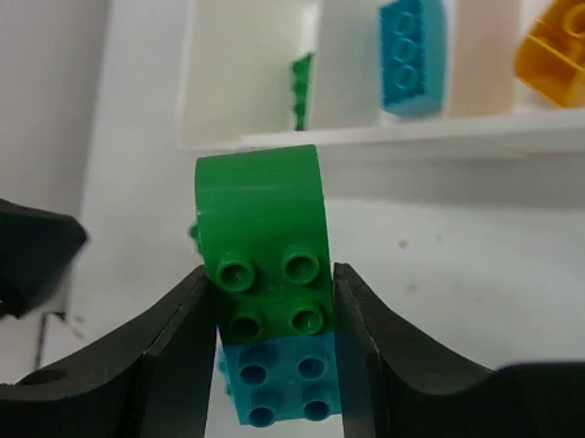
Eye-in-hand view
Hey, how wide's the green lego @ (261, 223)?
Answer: I'd say 3.1cm.
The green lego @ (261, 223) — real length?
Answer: Approximately 5.0cm.
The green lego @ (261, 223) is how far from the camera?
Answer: The depth is 12.8cm.
